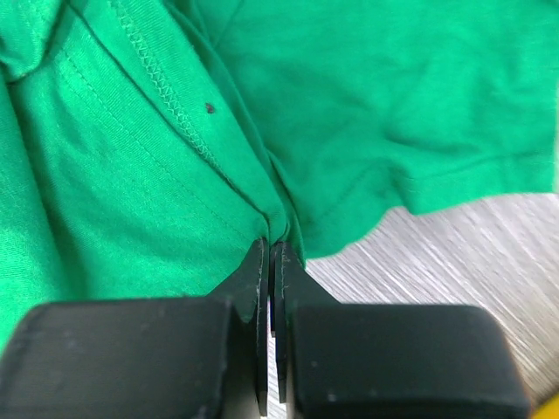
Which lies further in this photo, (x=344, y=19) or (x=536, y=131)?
(x=536, y=131)

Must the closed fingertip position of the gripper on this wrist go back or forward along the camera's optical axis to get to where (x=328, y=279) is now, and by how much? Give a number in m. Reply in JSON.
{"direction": "forward", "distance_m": 0.039}

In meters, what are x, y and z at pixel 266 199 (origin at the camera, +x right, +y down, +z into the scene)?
(-0.006, -0.004, 0.148)

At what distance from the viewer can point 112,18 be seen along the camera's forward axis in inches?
4.92

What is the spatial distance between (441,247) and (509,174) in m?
0.051

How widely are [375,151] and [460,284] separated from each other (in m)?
0.104

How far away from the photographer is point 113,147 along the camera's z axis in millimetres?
142

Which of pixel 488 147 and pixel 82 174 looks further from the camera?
pixel 488 147

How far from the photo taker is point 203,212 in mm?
150

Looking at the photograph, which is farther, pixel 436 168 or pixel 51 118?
pixel 436 168

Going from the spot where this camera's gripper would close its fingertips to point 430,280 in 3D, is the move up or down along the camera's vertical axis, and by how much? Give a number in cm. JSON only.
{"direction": "down", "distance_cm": 2.4}

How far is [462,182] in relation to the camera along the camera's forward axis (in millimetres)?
170

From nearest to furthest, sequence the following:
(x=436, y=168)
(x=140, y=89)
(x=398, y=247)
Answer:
(x=140, y=89), (x=436, y=168), (x=398, y=247)

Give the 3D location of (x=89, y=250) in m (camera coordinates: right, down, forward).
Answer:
(-0.084, 0.018, 0.150)

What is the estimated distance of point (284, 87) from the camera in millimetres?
151

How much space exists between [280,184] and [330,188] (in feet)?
0.080

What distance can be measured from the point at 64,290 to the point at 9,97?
8.2 cm

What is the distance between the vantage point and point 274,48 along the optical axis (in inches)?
5.68

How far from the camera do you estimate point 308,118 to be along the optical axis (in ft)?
0.512

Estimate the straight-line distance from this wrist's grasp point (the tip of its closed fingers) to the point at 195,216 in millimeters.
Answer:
38

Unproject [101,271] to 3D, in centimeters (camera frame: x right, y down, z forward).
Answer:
(-8.1, 2.8, 15.4)

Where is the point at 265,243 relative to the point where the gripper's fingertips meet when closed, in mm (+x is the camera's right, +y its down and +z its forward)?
(-3, -4, -9)

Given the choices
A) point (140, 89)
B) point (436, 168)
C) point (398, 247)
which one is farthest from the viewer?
point (398, 247)

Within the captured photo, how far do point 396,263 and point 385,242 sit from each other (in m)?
0.015

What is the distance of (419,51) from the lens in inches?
6.00

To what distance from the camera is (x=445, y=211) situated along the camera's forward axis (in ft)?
0.609

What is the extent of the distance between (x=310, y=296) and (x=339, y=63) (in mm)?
109
